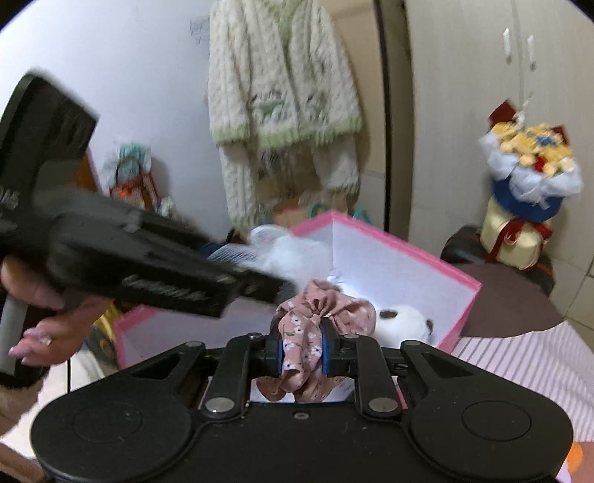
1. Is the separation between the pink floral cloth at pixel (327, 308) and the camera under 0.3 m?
yep
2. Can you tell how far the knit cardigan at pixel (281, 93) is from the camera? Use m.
0.793 m
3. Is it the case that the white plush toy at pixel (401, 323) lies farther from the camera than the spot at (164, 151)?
nope
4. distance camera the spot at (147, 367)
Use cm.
7.1 cm
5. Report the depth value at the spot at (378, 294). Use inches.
13.5 in
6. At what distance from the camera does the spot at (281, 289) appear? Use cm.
14.5 cm
